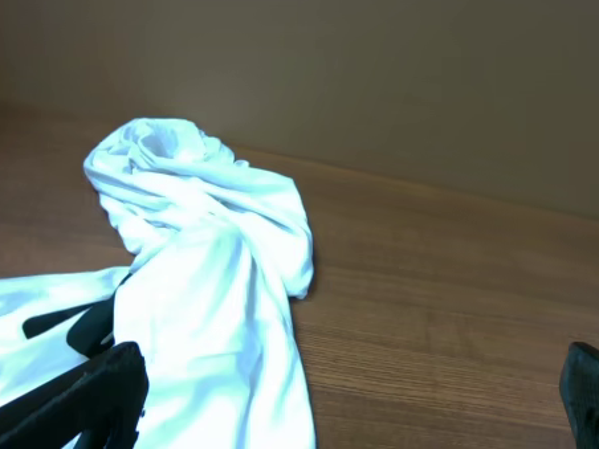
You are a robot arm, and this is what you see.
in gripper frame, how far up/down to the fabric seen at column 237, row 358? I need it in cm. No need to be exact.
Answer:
You'd move 12cm down.
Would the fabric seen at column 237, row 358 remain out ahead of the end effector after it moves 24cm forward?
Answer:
No
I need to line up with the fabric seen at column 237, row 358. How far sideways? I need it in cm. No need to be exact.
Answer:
7cm to the left, approximately.
